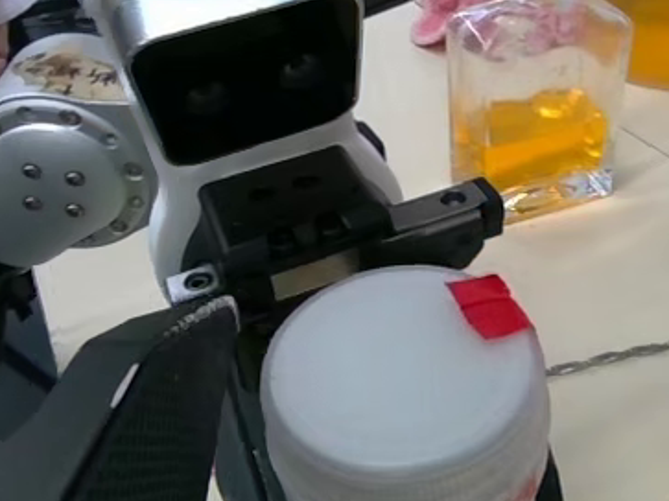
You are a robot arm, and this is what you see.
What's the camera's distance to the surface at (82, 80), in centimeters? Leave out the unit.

23.0

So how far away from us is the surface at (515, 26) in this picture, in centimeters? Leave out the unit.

38.2

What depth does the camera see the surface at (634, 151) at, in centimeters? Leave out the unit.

48.1

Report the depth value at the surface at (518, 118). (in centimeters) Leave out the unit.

40.1

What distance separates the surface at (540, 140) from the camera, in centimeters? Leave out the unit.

41.0

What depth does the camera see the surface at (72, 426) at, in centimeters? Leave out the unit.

6.6

